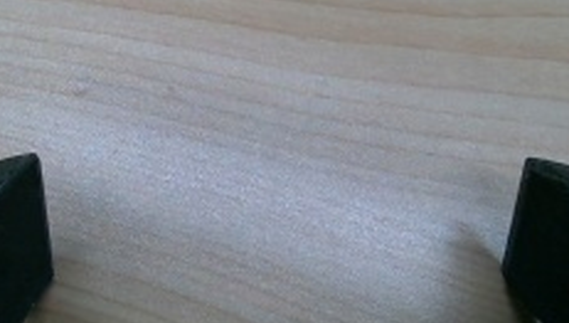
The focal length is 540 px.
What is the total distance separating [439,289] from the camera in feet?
0.34

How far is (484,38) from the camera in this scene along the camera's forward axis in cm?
13.1

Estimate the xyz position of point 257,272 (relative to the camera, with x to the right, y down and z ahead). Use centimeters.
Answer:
(-0.5, 2.1, 10.0)

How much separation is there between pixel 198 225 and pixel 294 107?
3.4 centimetres

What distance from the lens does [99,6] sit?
12.5cm

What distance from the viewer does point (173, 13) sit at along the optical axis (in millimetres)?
126

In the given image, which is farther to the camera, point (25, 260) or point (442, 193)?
point (442, 193)

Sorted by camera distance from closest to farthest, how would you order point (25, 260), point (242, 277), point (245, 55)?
1. point (25, 260)
2. point (242, 277)
3. point (245, 55)

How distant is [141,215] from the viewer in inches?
4.04

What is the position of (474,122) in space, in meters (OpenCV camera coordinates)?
(0.041, -0.008, 0.120)

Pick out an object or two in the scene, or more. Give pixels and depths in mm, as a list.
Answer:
- desk [264, 28]: 127 mm

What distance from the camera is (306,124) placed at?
11.6 cm

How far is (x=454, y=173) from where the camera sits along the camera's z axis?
114mm

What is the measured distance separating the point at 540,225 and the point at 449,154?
32mm

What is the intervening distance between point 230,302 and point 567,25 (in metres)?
0.10

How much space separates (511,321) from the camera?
10.1cm

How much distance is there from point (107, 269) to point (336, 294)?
43mm

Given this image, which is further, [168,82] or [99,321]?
[168,82]
